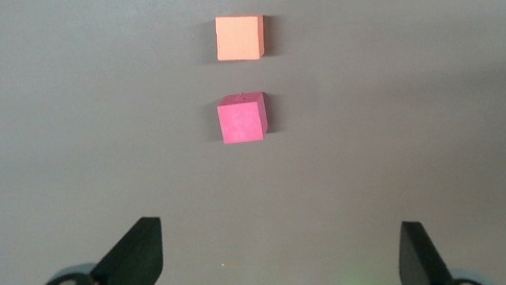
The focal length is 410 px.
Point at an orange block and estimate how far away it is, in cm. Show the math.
Location: (239, 33)
Opposite edges: (217, 38), (263, 37)
Size in pixels = sqrt((263 - 217)^2 + (38 - 37)^2) = 46 px
Real size ≈ 6.3 cm
Depth = focal length * real size / size in pixels = 410 * 6.3 / 46 = 56.2 cm
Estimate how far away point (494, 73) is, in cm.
62.7
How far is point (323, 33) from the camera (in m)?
0.62
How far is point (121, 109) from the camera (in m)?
0.65
